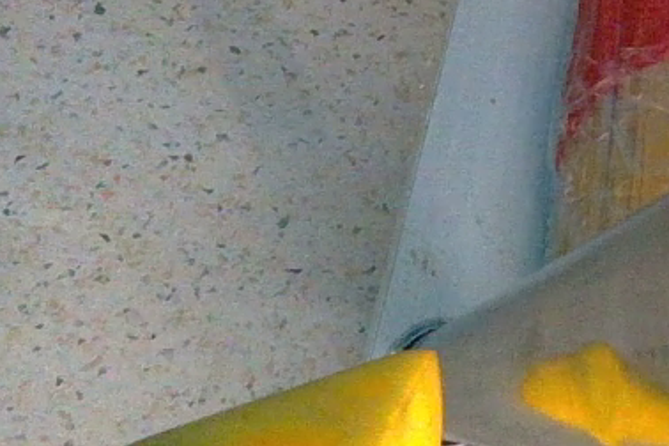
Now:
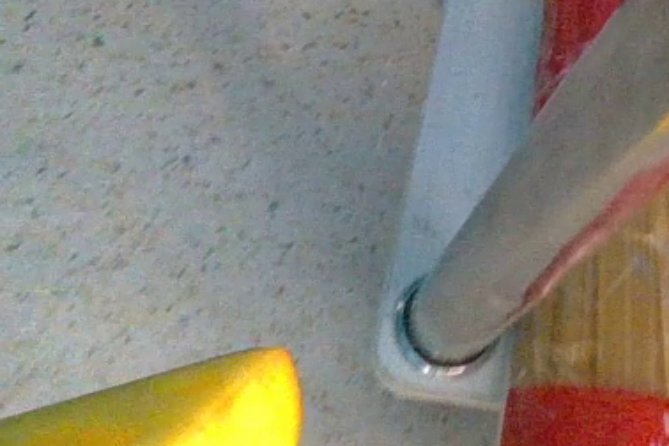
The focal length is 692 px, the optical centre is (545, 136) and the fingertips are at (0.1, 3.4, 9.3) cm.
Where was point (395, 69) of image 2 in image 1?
[433, 69]
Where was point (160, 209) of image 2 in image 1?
[152, 216]
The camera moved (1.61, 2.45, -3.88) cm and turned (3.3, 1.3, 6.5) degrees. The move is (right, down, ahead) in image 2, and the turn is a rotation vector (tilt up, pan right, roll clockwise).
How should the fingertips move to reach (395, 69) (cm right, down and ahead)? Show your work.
In image 1: (433, 69)
Lens distortion: small
With the camera's turn undone = (433, 69) rotated by (-3.3, -1.3, -6.5) degrees = (413, 123)
Parallax in y = 123 - 69 = 54 px
Pixels from centre = 123 - 136 = -13 px
Depth = (focal length × move down - pixels from centre × move ahead) / parallax = (692 × 2.45 - (-13) × (-3.88)) / 54 = (1695.4 - 50.44) / 54 = 1644.96 / 54 = 30.5 cm
Right of the camera = (x - centre x) × depth / focal length = (395 - 545) × 30.5 / 692 = -6.6 cm
Down from the camera = (y - centre y) × depth / focal length = (69 - 136) × 30.5 / 692 = -3.0 cm
Offset = (right, down, depth) - fingertips = (-6.6, -3.0, 30.5) - (0.1, 3.4, 9.3) = (-6.7, -6.4, 21.2) cm
Between the fingers? no
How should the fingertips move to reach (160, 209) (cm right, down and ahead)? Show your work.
In image 1: (152, 216)
Lens distortion: small
With the camera's turn undone = (152, 216) rotated by (-3.3, -1.3, -6.5) degrees = (141, 304)
Parallax in y = 304 - 209 = 95 px
Pixels from centre = 304 - 136 = 168 px
Depth = (focal length × move down - pixels from centre × move ahead) / parallax = (692 × 2.45 - 168 × (-3.88)) / 95 = (1695.4 - (-651.84)) / 95 = 2347.24 / 95 = 24.7 cm
Right of the camera ≈ -13.9 cm
Down from the camera ≈ 2.6 cm
Offset = (right, down, depth) - fingertips = (-13.9, 2.6, 24.7) - (0.1, 3.4, 9.3) = (-14.0, -0.8, 15.4) cm
Between the fingers? no
